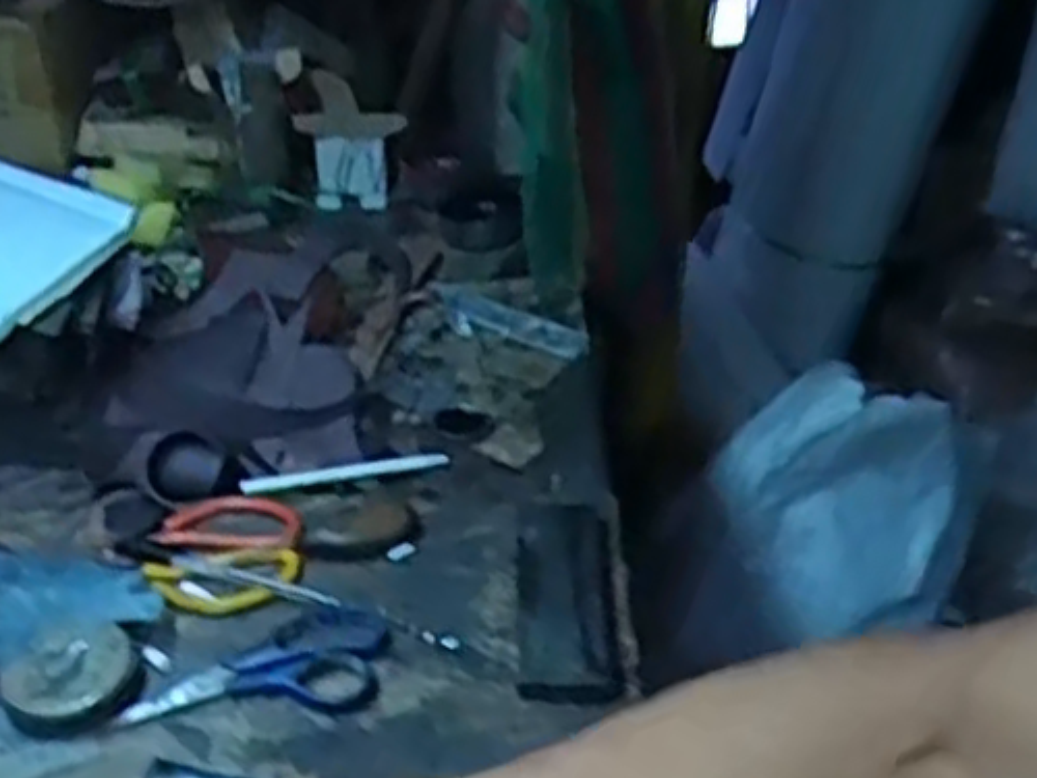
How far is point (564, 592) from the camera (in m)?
0.754
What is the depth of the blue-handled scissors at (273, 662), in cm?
74.4
